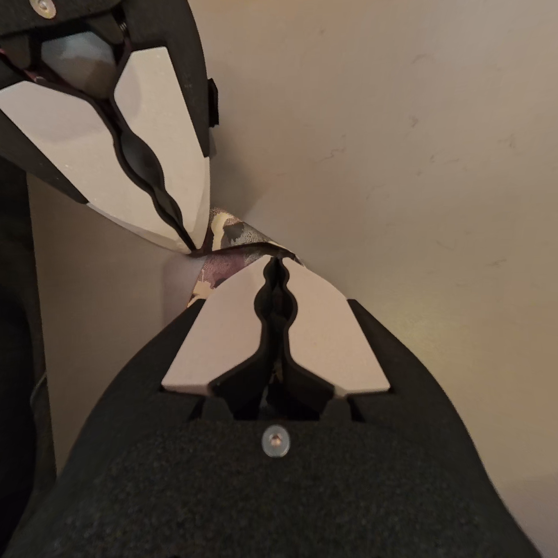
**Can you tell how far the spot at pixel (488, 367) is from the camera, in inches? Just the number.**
5.0

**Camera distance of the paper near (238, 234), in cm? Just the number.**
14.0

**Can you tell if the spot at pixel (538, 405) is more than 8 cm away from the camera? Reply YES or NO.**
YES

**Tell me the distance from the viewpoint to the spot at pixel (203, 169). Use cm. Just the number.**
11.9

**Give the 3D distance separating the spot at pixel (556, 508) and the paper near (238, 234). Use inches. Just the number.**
8.4

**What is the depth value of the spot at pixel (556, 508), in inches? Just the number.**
4.5

